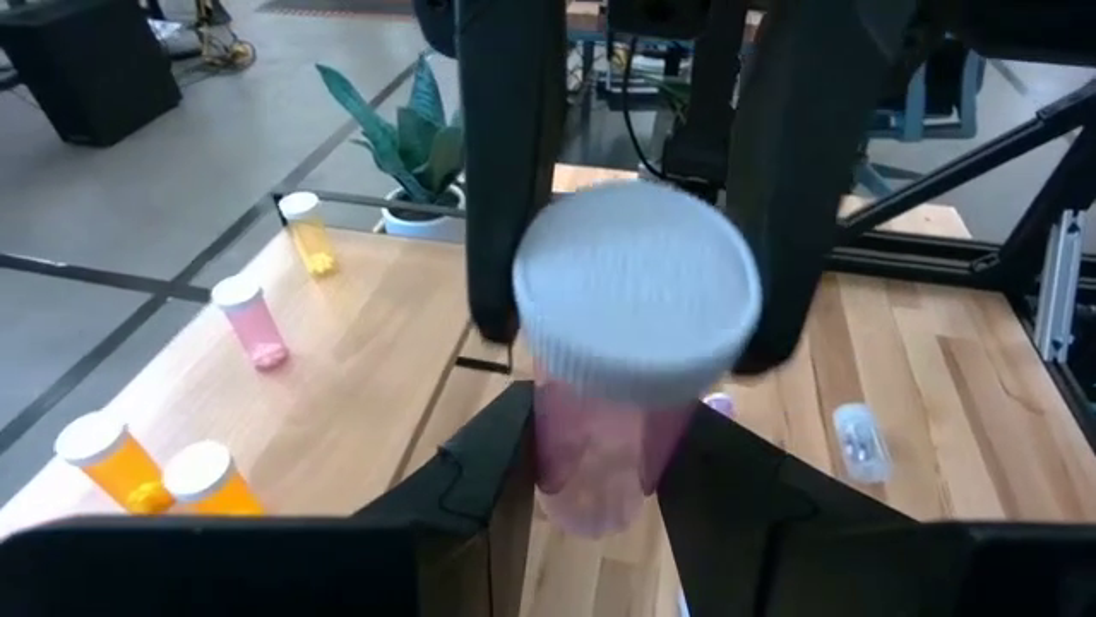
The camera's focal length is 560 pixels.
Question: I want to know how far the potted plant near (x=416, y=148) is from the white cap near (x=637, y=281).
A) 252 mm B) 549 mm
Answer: B)

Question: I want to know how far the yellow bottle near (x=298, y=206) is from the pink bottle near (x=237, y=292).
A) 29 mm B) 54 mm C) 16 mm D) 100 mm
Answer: D)

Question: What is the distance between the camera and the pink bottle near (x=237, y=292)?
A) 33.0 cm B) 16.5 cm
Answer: A)

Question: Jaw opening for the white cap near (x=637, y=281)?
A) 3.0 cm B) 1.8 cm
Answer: A)

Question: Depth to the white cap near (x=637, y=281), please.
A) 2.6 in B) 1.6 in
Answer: A)

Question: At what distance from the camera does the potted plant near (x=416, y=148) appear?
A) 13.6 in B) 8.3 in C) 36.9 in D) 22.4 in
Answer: D)

